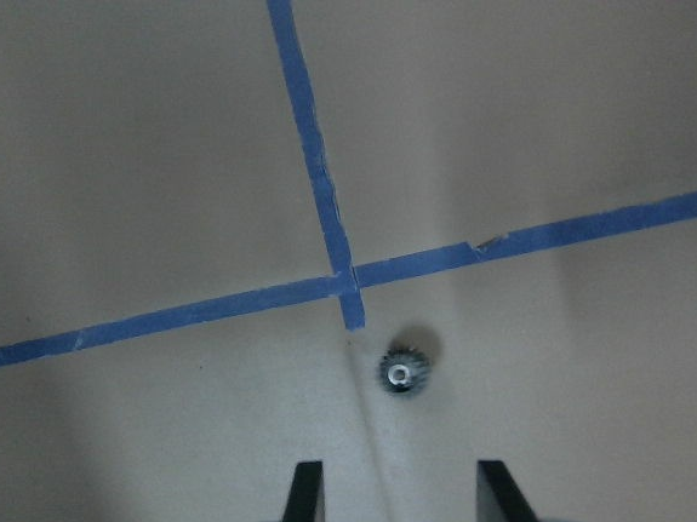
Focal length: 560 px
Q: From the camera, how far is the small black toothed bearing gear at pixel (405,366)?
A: about 24.9 centimetres
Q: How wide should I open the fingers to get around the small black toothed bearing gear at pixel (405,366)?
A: about 2.2 centimetres
